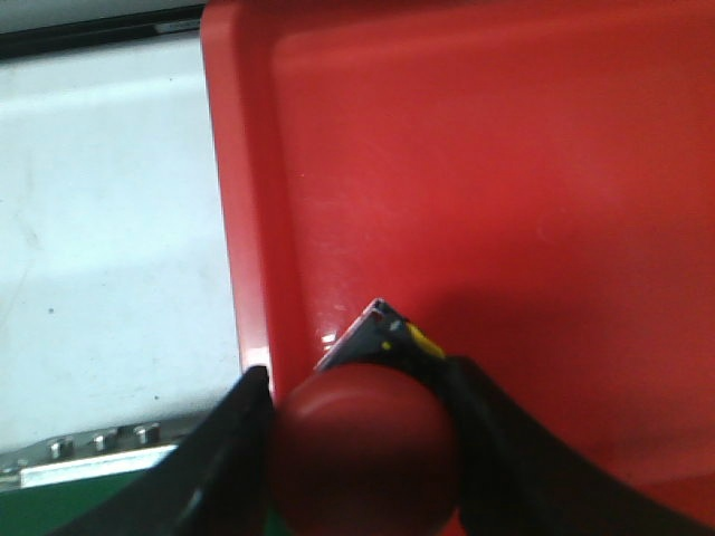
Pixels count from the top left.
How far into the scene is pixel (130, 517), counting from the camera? 6.5 cm
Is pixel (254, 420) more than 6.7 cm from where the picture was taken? yes
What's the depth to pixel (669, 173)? 24.2 cm
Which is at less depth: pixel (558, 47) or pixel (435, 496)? pixel (435, 496)
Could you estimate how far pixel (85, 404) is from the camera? 23.4 cm
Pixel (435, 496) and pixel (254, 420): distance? 3.3 cm
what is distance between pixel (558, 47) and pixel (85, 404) 25.9 cm
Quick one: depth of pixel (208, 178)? 24.7 cm
